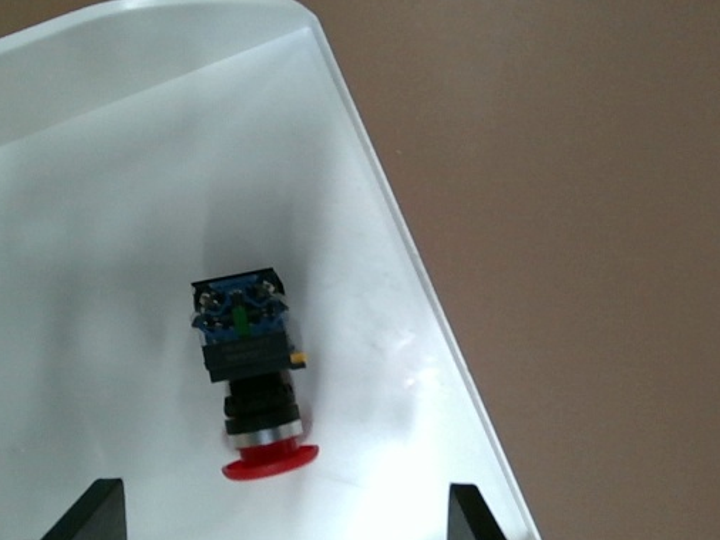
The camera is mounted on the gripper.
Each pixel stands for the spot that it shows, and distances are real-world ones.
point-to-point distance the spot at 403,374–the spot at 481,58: 25.6cm
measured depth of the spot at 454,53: 39.5cm
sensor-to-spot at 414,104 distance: 39.2cm
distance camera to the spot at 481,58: 39.6cm
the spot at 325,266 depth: 24.5cm
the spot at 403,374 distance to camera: 24.1cm
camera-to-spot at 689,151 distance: 39.8cm
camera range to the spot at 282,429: 20.7cm
